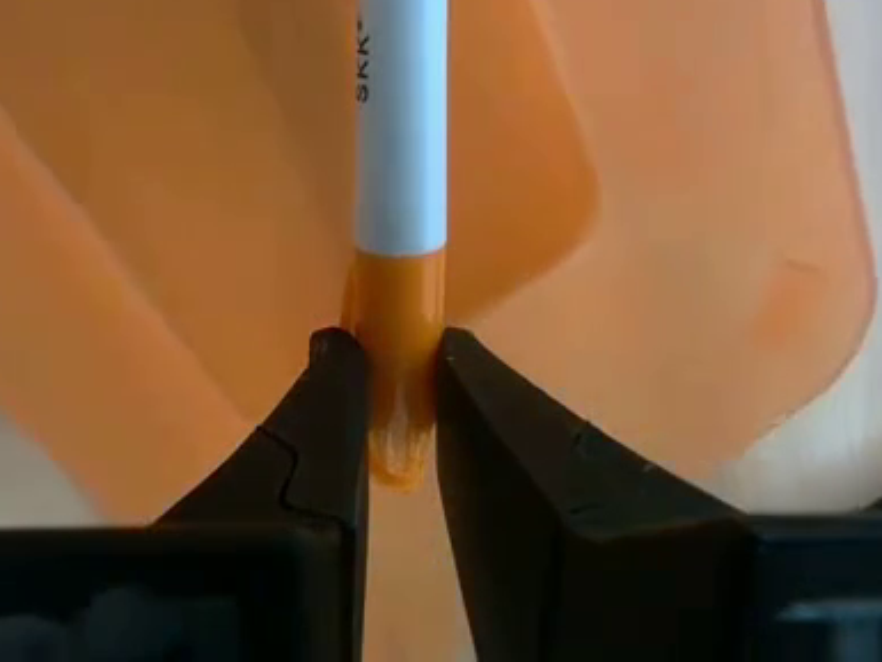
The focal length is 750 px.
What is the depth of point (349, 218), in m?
0.173
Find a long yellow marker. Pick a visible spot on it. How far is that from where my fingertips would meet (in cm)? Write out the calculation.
Where the fingertips would meet: pixel (414, 374), depth ≈ 10.9 cm
Long yellow marker: pixel (395, 292), depth ≈ 9.6 cm
Ahead = object depth - fingertip depth = 9.6 - 10.9 = -1.3 cm
Right of the fingertips ≈ -0.4 cm
Down from the fingertips ≈ -1.3 cm
Total distance = sqrt(ahead^2 + right^2 + down^2) = sqrt((-1.3)^2 + (-0.4)^2 + (-1.3)^2) = 1.9 cm
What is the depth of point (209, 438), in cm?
17.9
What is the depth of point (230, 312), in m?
0.171
